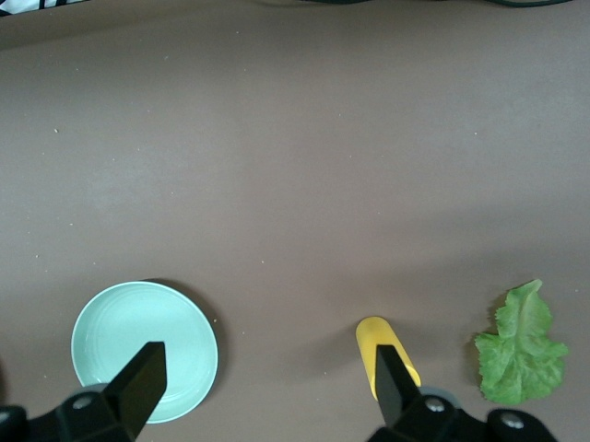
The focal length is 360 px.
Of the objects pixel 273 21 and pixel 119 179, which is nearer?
pixel 273 21

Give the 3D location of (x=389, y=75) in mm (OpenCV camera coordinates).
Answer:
(115, -184, 445)

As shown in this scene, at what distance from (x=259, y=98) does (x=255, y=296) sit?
26.2 cm

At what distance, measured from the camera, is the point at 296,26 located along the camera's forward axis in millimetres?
444

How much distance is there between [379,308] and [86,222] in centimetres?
41.4

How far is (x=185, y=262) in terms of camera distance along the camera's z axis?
1.582 ft

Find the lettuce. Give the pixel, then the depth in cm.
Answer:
[521, 345], 46.0 cm

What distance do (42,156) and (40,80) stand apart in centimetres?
9.9

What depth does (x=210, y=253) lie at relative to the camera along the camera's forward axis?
0.479 meters

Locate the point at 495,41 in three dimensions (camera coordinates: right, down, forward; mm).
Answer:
(244, -223, 435)

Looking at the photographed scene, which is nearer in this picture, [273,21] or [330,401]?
[273,21]

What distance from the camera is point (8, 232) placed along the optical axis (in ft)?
1.609

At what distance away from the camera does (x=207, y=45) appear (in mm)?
452

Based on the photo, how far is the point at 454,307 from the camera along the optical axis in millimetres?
472

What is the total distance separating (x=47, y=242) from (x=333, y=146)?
16.24 inches

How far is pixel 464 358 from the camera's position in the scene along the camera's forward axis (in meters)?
0.480

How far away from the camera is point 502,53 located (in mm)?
436
